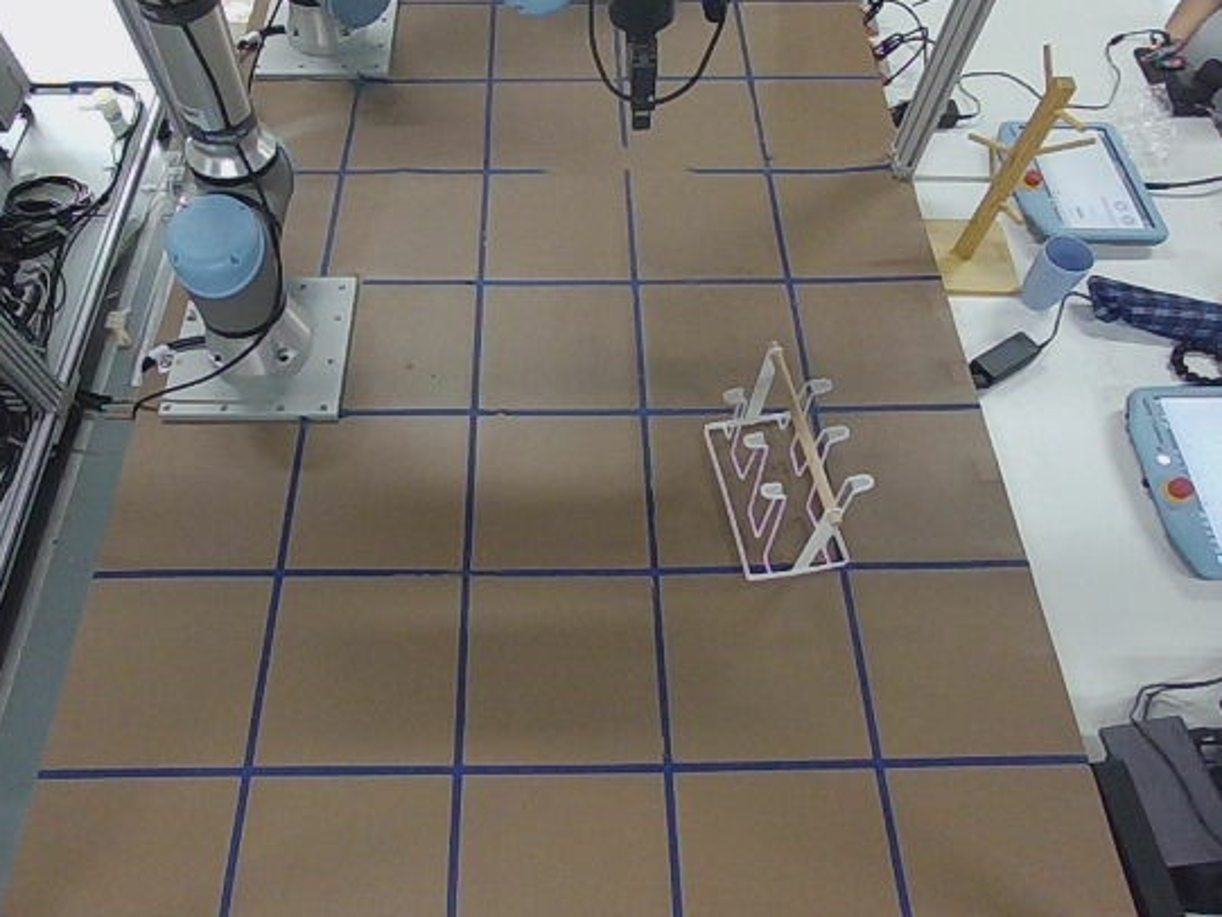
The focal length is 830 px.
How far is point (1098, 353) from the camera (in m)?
1.32
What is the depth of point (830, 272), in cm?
130.2
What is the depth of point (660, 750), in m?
0.95
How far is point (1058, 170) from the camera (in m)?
1.47
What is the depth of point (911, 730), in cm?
96.2
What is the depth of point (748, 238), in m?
1.34
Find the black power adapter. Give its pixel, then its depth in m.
(1001, 360), 1.287 m
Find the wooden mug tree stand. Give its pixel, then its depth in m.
(976, 251), 1.392 m
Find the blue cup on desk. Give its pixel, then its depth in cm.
(1062, 260), 130.9 cm
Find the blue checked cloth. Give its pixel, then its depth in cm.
(1157, 312), 130.8 cm
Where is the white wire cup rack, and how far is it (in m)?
(771, 450), 1.146 m
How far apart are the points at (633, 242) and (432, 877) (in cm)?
95.0
